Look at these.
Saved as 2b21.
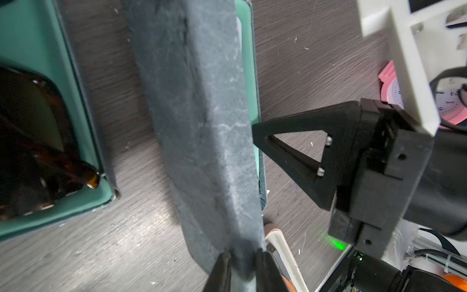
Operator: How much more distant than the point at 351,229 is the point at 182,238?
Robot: 6.1 centimetres
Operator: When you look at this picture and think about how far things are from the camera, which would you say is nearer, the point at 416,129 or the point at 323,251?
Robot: the point at 416,129
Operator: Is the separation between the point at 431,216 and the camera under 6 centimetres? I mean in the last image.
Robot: no
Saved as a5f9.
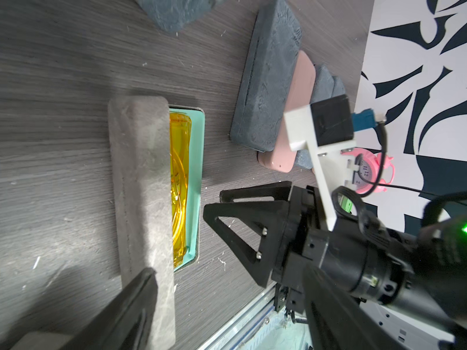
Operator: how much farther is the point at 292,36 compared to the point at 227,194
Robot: 3.4 centimetres
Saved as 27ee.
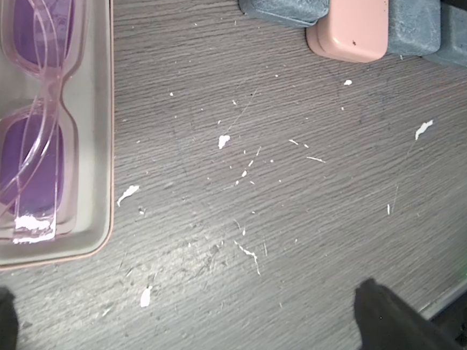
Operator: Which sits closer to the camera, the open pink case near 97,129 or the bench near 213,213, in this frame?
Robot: the open pink case
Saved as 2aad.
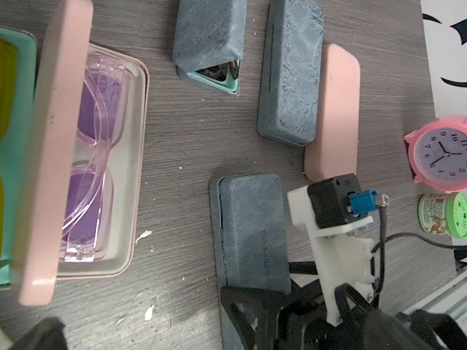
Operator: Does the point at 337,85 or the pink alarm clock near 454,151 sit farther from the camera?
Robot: the pink alarm clock near 454,151
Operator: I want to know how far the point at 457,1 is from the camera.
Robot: 63.5 centimetres
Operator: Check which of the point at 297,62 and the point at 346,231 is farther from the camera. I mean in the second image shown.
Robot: the point at 297,62
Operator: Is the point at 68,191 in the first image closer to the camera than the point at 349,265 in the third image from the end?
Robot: yes
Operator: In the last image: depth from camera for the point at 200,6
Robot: 25.7 centimetres
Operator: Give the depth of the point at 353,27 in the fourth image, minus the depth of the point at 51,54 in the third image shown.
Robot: 30.3 centimetres
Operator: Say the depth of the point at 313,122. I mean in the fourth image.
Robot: 36.9 centimetres
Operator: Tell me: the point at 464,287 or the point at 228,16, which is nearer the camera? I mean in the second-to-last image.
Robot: the point at 228,16
